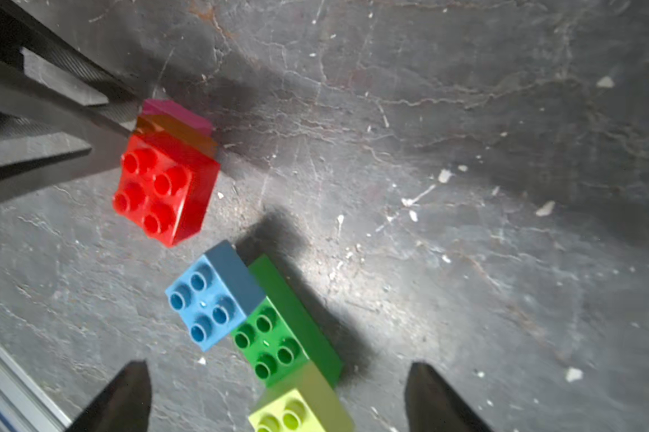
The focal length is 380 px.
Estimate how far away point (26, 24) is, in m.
0.179
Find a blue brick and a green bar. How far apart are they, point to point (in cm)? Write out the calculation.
Blue brick: at (215, 295), depth ≈ 16.4 cm
Green bar: at (278, 339), depth ≈ 17.8 cm
Gap across the image ≈ 3.6 cm
Depth gap = 17.8 - 16.4 = 1.4 cm
Distance = √(gap across the image² + depth gap²) = √(3.6² + 1.4²) = 3.9 cm
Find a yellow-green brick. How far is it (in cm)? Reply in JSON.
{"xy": [300, 421], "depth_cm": 15.2}
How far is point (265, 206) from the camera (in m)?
0.192
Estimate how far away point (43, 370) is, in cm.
29.4
